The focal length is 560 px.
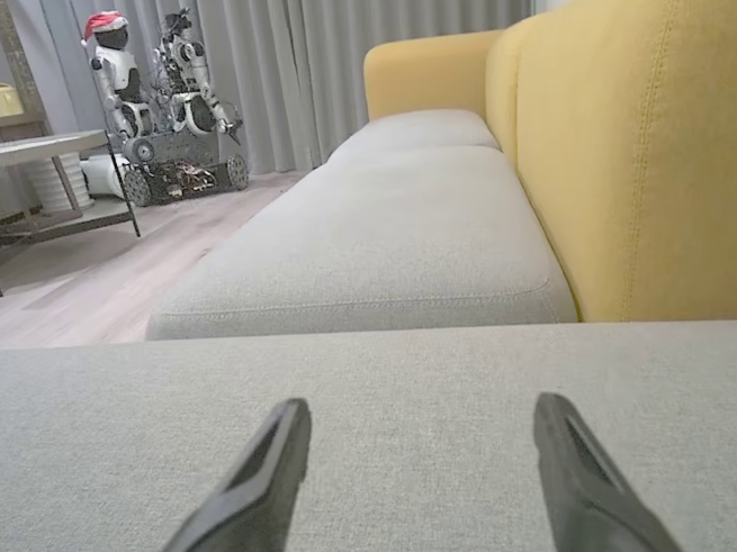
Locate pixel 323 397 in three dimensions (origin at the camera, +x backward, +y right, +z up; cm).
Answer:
(-38.0, -3.1, -8.4)

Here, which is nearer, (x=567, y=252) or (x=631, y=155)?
(x=631, y=155)

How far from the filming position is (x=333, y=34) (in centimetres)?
372.7

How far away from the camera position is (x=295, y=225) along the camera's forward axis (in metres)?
0.923

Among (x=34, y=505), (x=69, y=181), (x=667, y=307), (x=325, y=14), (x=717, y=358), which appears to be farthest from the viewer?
(x=325, y=14)

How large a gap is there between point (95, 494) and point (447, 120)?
2274mm

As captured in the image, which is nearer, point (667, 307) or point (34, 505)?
point (34, 505)

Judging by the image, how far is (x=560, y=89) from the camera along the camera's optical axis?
2.865ft

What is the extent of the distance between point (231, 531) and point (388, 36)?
3.911 m

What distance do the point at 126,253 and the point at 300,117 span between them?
1865mm

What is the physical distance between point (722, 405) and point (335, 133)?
12.343ft

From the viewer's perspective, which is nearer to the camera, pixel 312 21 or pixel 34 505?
pixel 34 505

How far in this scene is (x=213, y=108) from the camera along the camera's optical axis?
11.577ft

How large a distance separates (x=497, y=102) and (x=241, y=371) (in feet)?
5.847

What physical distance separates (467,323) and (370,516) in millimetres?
413

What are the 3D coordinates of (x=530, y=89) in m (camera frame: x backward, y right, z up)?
(-1.265, 0.356, 0.404)

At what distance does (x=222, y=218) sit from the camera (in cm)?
283.4

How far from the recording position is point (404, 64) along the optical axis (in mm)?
2914

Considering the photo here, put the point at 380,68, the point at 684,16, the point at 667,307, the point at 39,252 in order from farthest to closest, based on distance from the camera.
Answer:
the point at 380,68 > the point at 39,252 > the point at 667,307 > the point at 684,16

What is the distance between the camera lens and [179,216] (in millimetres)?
2999

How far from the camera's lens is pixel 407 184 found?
1112 millimetres

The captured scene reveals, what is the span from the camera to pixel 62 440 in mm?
378

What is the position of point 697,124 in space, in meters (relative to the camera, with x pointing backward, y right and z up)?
(-0.509, 0.301, 0.139)
